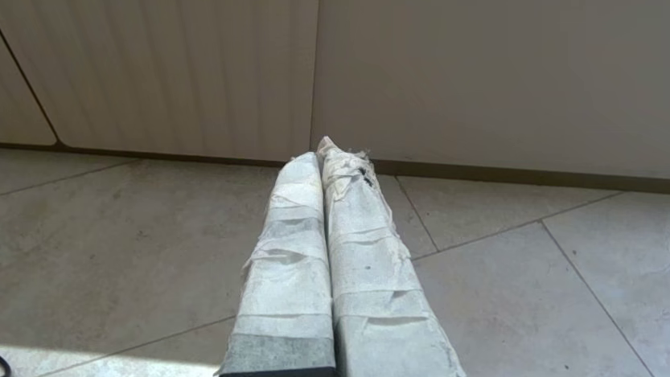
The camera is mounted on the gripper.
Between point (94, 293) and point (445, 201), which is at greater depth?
Point (445, 201) is the more distant one.
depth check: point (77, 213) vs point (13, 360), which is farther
point (77, 213)
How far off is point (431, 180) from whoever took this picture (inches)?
36.4 inches or so.
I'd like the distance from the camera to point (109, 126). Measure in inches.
Its depth is about 31.6 inches.
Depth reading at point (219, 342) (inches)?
Somewhere near 28.3 inches.
